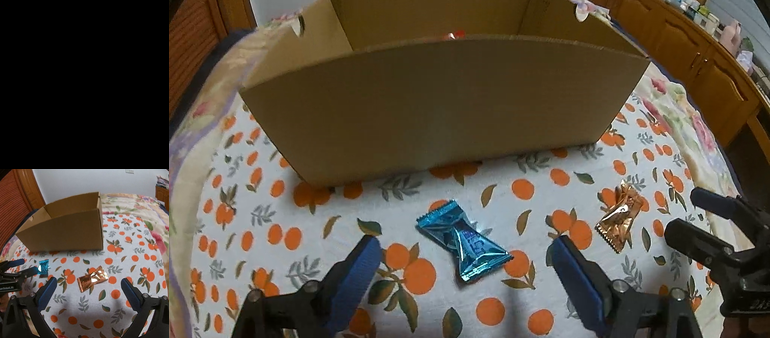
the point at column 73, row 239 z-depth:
0.208 meters
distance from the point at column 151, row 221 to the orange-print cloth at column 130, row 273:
0.332 meters
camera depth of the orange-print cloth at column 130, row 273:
0.167 meters
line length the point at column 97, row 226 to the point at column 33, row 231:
0.180 meters
